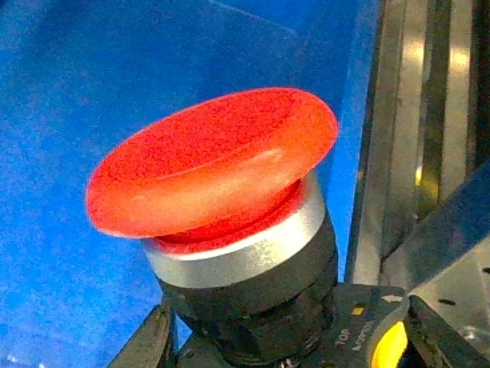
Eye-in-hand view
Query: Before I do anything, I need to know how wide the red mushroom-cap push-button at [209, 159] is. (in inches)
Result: 1.3 inches
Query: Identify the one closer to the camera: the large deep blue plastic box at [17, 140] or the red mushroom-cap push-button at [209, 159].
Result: the red mushroom-cap push-button
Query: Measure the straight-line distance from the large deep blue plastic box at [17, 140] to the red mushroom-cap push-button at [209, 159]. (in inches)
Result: 16.1 inches
